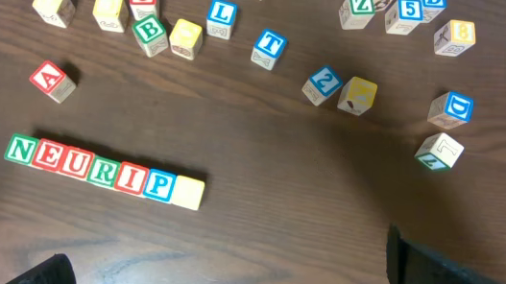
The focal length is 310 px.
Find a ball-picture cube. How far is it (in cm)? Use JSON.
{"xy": [322, 84], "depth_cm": 35.4}
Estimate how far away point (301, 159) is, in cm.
36.9
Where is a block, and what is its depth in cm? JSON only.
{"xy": [440, 152], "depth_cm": 34.6}
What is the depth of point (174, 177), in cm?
32.6
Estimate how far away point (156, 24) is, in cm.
35.7
